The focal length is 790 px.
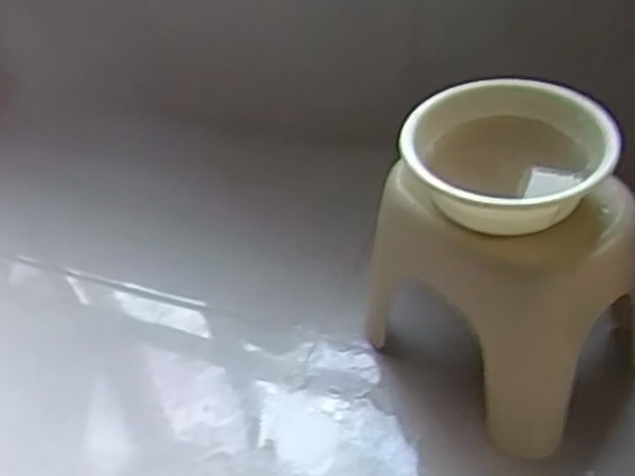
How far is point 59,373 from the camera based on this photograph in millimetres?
1246

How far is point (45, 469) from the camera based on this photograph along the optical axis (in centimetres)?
108.6

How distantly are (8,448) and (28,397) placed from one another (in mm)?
108

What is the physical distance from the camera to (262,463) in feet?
3.389

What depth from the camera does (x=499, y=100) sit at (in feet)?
3.060

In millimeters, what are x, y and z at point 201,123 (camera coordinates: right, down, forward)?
(-237, -235, 1632)

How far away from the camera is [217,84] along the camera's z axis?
1581 millimetres

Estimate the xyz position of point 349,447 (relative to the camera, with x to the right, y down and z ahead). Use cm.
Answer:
(4.1, 26.8, 101.2)

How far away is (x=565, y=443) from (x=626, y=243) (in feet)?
1.116

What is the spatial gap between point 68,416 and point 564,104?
817 mm

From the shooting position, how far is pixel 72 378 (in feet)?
4.068

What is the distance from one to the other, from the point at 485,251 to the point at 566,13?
678 millimetres

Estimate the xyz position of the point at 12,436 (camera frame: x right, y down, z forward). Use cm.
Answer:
(-44.2, 28.8, 115.9)

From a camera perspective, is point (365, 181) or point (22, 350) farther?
point (365, 181)

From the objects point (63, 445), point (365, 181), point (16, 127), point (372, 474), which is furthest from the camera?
point (16, 127)

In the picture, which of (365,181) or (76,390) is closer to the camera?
(76,390)

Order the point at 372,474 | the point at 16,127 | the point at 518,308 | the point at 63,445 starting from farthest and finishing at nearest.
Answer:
1. the point at 16,127
2. the point at 63,445
3. the point at 372,474
4. the point at 518,308

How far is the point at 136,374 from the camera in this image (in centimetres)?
122.3

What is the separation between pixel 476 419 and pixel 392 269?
230 mm

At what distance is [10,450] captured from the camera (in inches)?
44.63

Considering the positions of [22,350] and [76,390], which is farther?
[22,350]

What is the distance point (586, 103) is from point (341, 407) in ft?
1.776

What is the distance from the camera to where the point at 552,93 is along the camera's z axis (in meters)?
0.919
